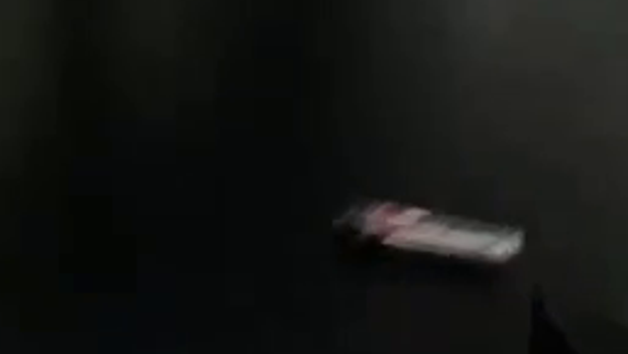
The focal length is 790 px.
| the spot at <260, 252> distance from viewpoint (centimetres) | 19.7 |
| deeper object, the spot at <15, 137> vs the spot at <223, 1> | spot at <223, 1> |
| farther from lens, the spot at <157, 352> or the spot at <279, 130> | spot at <279, 130> |
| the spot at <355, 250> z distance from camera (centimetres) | 20.1 |
